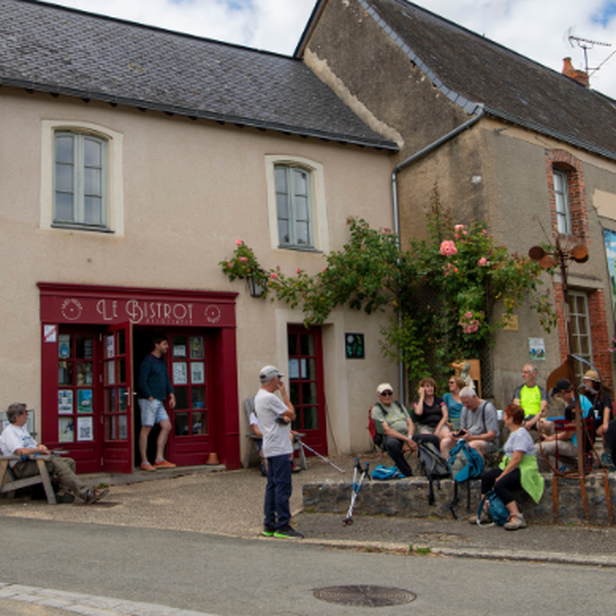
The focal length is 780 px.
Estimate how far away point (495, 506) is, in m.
7.293
